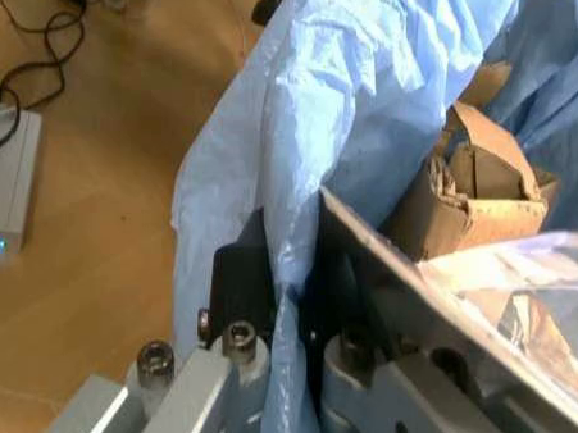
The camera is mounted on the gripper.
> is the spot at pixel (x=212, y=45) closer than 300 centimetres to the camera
yes
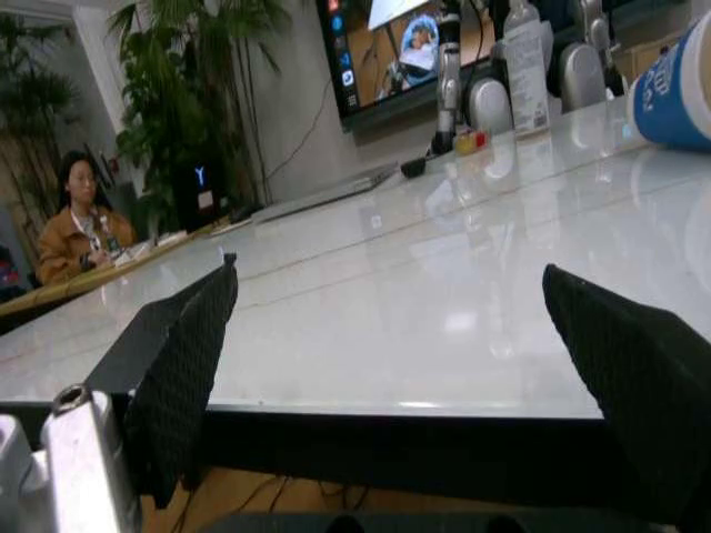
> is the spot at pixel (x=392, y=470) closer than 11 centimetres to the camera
no
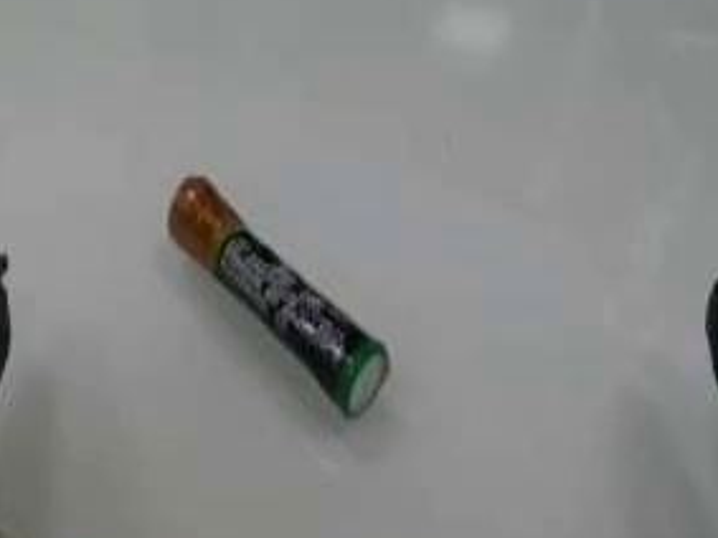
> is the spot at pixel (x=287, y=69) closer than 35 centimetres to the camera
yes
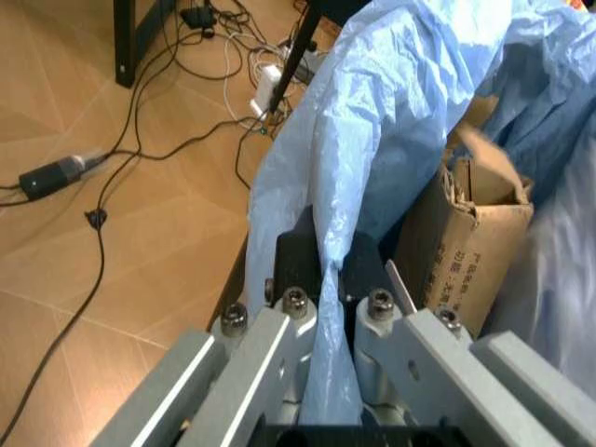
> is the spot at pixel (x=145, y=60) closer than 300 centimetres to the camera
yes
